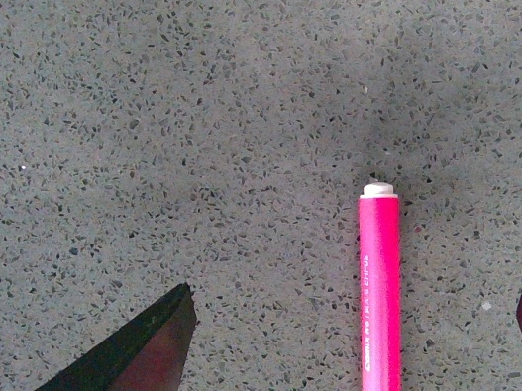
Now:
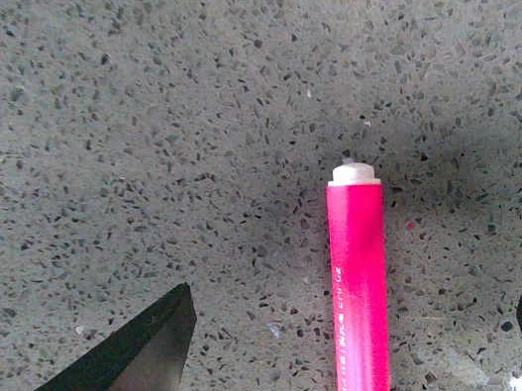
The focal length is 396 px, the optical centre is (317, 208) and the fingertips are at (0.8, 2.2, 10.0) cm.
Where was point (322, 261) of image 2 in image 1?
[352, 253]
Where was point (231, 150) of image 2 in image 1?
[289, 170]
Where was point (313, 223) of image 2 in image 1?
[347, 225]
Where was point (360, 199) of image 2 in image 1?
[383, 208]
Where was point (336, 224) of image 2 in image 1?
[365, 225]
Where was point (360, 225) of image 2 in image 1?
[383, 227]
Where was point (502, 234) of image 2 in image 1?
[484, 237]
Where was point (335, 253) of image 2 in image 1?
[363, 248]
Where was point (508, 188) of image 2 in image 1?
[489, 204]
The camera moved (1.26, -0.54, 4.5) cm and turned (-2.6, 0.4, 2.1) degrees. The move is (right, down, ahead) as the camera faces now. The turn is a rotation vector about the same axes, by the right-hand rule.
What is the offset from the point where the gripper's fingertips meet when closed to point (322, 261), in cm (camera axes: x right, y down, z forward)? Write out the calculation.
In image 1: (352, 253)
Lens distortion: small
Without the rotation = (352, 253) rotated by (2.6, -0.4, -2.1) degrees = (350, 234)
Shift in x = 350 - 322 = 28 px
Pixels from centre = 350 - 317 = 33 px
Depth = (focal length · move right - pixels from centre · move ahead) / shift = (396 · 1.26 - 33 · 4.5) / 28 = (498.96 - 148.5) / 28 = 350.46 / 28 = 12.5 cm
Right of the camera = (x - centre x) · depth / focal length = (322 - 317) · 12.5 / 396 = 0.2 cm
Down from the camera = (y - centre y) · depth / focal length = (261 - 208) · 12.5 / 396 = 1.7 cm
From the fingertips = (right, down, depth) - fingertips = (0.2, 1.7, 12.5) - (0.8, 2.2, 10.0) = (-0.6, -0.5, 2.5) cm
If I closed now, would that point be between the fingertips? no
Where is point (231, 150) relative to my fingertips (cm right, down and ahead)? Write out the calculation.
In image 1: (289, 170)
Lens distortion: small
Without the rotation = (289, 170) rotated by (2.6, -0.4, -2.1) degrees = (284, 153)
Shift in x = 284 - 231 = 53 px
Pixels from centre = 284 - 317 = -33 px
Depth = (focal length · move right - pixels from centre · move ahead) / shift = (396 · 1.26 - (-33) · 4.5) / 53 = (498.96 - (-148.5)) / 53 = 647.46 / 53 = 12.2 cm
Right of the camera = (x - centre x) · depth / focal length = (231 - 317) · 12.2 / 396 = -2.6 cm
Down from the camera = (y - centre y) · depth / focal length = (150 - 208) · 12.2 / 396 = -1.8 cm
From the fingertips = (right, down, depth) - fingertips = (-2.6, -1.8, 12.2) - (0.8, 2.2, 10.0) = (-3.4, -4.0, 2.2) cm
If I closed now, would that point be between the fingertips? no
